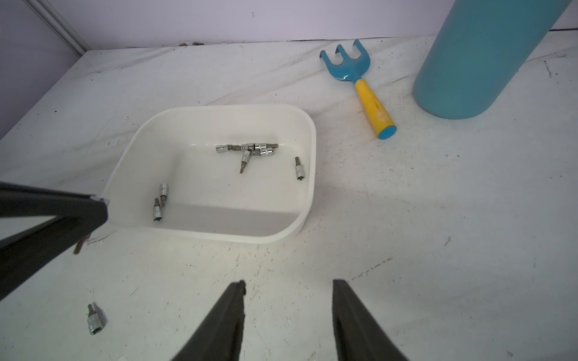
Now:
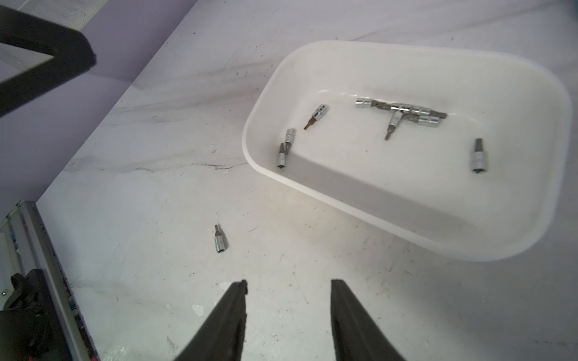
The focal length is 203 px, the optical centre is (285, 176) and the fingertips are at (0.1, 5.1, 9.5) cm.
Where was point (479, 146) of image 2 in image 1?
[297, 162]
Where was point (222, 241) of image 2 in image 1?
[98, 319]
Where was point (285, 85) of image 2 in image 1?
[148, 147]
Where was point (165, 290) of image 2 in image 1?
out of view
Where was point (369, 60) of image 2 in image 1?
[213, 118]
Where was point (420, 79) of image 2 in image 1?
[251, 125]
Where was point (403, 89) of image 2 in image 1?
[247, 133]
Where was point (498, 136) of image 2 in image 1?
[305, 153]
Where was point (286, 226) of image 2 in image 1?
[169, 274]
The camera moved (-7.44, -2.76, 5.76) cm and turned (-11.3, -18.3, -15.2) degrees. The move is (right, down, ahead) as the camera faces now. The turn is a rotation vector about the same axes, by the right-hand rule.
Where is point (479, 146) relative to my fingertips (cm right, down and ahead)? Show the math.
Match in image 1: (297, 162)
Lens distortion: small
Corrected for the turn = (297, 162) rotated by (11.3, 18.3, 15.2) degrees = (376, 131)
Shift in x = 376 - 479 = -103 px
Pixels from centre = 376 - 285 = 91 px
Depth = (focal length * move right - pixels from centre * move ahead) / shift = (203 * (-7.44) - 91 * 5.76) / (-103) = (-1510.32 - 524.16) / (-103) = -2034.48 / (-103) = 19.8 cm
Right of the camera ≈ 19.0 cm
Down from the camera ≈ -2.7 cm
From the fingertips = (right, down, depth) - fingertips = (19.0, -2.7, 19.8) - (0.1, 5.1, 9.5) = (18.9, -7.8, 10.3) cm
Is that point where the fingertips would close? no
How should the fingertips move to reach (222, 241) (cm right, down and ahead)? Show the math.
Match in image 1: (98, 319)
Lens distortion: small
Corrected for the turn = (98, 319) rotated by (11.3, 18.3, 15.2) degrees = (185, 214)
Shift in x = 185 - 222 = -37 px
Pixels from centre = 185 - 285 = -100 px
Depth = (focal length * move right - pixels from centre * move ahead) / shift = (203 * (-7.44) - (-100) * 5.76) / (-37) = (-1510.32 - (-576)) / (-37) = -934.32 / (-37) = 25.3 cm
Right of the camera ≈ -7.8 cm
Down from the camera ≈ 7.6 cm
From the fingertips = (right, down, depth) - fingertips = (-7.8, 7.6, 25.3) - (0.1, 5.1, 9.5) = (-7.9, 2.5, 15.8) cm
Is that point where the fingertips would close? no
